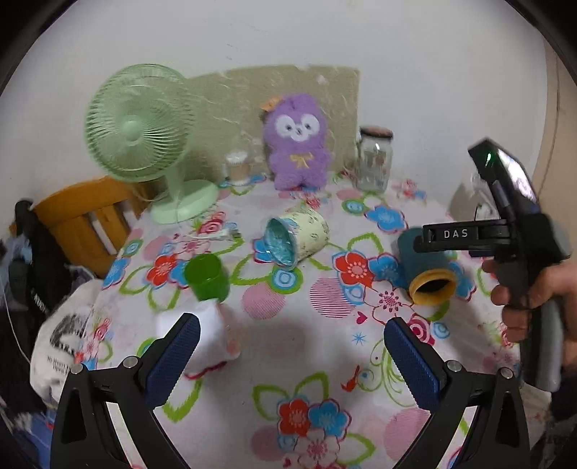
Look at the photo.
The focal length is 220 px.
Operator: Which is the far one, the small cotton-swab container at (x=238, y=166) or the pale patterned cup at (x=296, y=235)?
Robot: The small cotton-swab container
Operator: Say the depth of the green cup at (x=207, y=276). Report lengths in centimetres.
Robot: 26.6 cm
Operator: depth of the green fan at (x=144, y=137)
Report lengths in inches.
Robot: 10.1 in
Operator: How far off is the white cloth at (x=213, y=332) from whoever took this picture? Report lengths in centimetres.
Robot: 17.7 cm
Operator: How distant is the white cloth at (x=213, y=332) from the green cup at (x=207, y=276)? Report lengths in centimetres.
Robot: 10.4 cm
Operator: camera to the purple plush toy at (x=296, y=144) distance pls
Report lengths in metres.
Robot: 0.420 m
